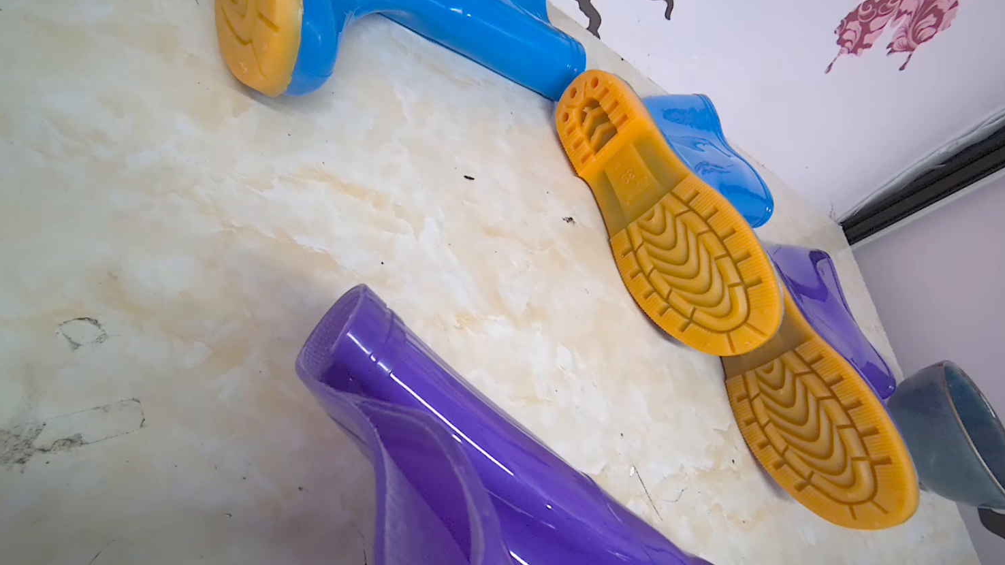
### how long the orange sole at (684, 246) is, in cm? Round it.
around 24 centimeters

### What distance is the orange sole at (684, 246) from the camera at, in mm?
around 324 millimeters

